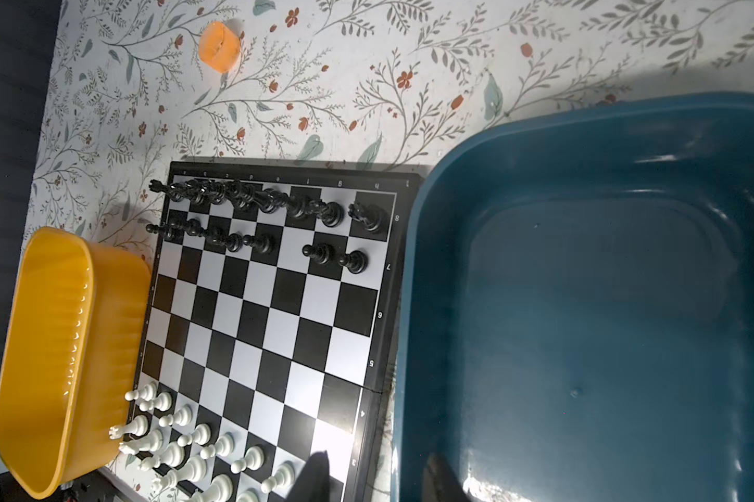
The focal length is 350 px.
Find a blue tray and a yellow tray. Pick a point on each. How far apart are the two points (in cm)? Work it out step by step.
Blue tray: pixel (646, 340), depth ≈ 18.3 cm
Yellow tray: pixel (88, 370), depth ≈ 33.3 cm
Gap across the image ≈ 42.0 cm
Depth gap = 33.3 − 18.3 = 15.0 cm
Distance = √(gap across the image² + depth gap²) = √(42.0² + 15.0²) = 44.6 cm
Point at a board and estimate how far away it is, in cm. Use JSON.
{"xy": [268, 331], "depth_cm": 28.5}
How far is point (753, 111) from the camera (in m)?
0.12
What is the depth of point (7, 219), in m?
0.57
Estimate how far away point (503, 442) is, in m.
0.21
